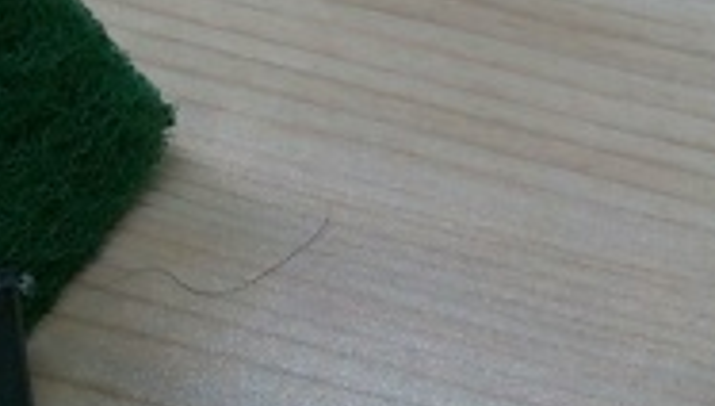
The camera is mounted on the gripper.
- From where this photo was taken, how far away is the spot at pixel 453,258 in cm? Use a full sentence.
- The spot at pixel 453,258 is at a depth of 10.6 cm.
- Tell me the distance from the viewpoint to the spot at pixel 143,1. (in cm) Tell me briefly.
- The spot at pixel 143,1 sits 12.9 cm from the camera.
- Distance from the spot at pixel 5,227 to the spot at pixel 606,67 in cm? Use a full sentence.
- As the crow flies, the spot at pixel 606,67 to the spot at pixel 5,227 is 8.4 cm.
